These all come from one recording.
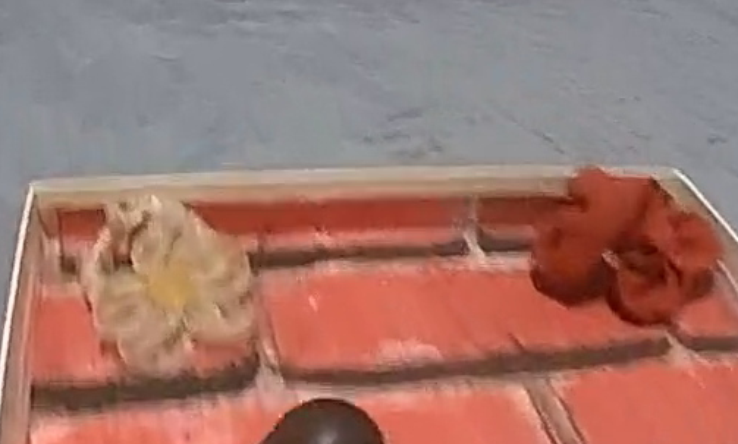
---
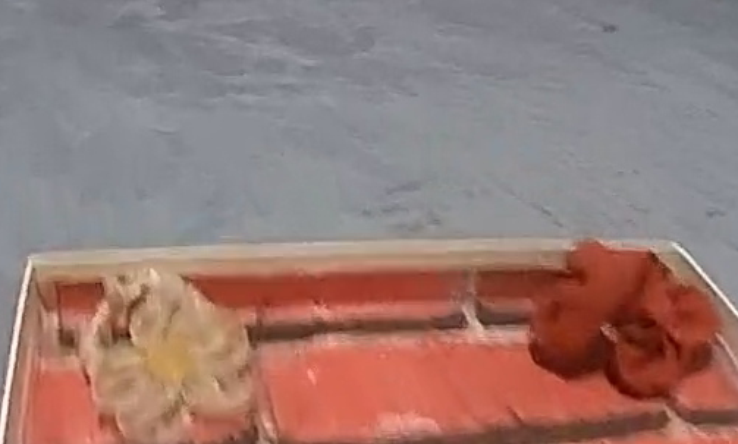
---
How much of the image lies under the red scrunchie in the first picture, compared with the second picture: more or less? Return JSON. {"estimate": "more"}
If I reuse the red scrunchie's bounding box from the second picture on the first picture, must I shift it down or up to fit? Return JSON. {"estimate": "up"}
